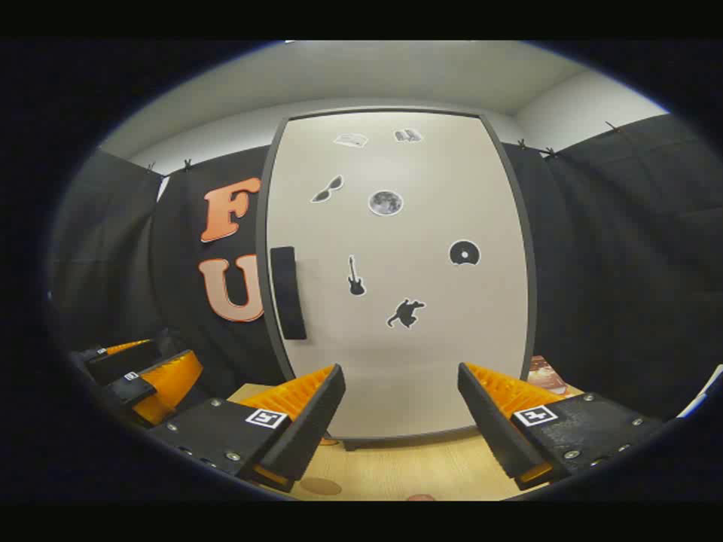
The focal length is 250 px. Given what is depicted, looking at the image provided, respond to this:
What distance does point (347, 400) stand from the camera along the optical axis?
29.9 cm

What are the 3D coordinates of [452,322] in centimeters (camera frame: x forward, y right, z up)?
(28.8, 11.7, -7.7)

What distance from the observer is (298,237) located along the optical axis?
306mm

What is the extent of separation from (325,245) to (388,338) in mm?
157

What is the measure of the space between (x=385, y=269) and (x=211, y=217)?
0.86 metres

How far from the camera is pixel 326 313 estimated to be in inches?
11.79

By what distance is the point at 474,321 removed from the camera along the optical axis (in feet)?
0.93

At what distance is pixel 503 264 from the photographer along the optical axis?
11.15 inches

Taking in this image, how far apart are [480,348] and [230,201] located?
3.162 ft

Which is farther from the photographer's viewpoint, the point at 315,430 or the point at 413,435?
the point at 413,435

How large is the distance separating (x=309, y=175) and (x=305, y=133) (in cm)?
9.9

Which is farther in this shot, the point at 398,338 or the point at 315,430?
the point at 398,338

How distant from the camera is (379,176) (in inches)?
12.05

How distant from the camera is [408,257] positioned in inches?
11.67

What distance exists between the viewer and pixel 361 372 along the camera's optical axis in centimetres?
29.6

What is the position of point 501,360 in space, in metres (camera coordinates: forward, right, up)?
(0.278, 0.198, -0.148)

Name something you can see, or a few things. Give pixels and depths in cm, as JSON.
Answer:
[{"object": "closed cabinet door", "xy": [397, 263], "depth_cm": 29.7}]

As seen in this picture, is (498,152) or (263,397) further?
(498,152)
